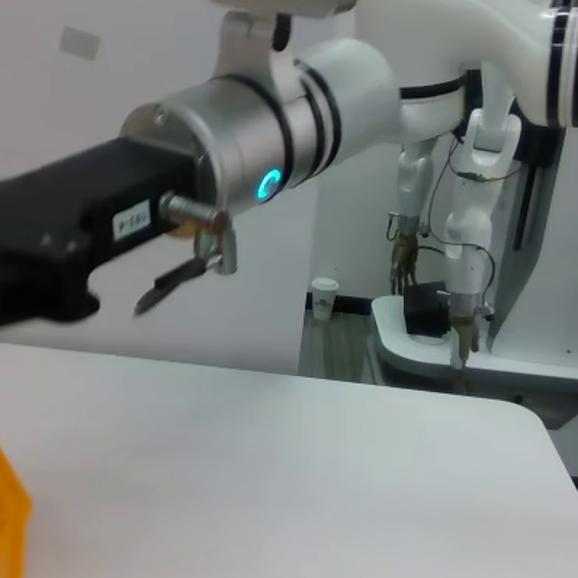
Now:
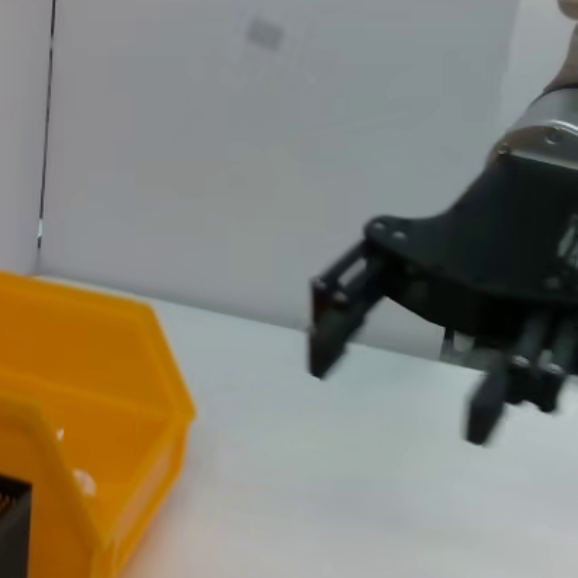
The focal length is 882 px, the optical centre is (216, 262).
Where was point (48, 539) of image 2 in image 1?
out of view
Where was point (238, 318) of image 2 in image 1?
[85, 353]
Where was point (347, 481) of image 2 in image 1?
[213, 540]
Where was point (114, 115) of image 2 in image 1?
out of view
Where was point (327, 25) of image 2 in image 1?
[147, 32]
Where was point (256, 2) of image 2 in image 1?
[66, 10]
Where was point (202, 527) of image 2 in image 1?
out of view
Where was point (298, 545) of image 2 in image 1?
out of view
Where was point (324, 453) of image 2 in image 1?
[187, 509]
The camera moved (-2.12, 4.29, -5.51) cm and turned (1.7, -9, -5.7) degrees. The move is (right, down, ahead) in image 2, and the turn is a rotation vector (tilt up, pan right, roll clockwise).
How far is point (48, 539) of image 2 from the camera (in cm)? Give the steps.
Same point in image 1: out of view, so can't triangulate
Estimated depth ~ 40.1 cm
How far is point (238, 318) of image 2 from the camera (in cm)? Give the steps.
Same point in image 1: (85, 353)
Lens distortion: small
Without the rotation = (85, 353) rotated by (-1.7, 9, 5.7) degrees = (214, 372)
Shift in y = 372 - 318 = 54 px
Pixels from centre = 372 - 262 = 110 px
Depth = (focal length * move down - pixels from centre * move ahead) / shift = (882 * 4.29 - 110 * (-5.51)) / 54 = (3783.78 - (-606.1)) / 54 = 4389.88 / 54 = 81.3 cm
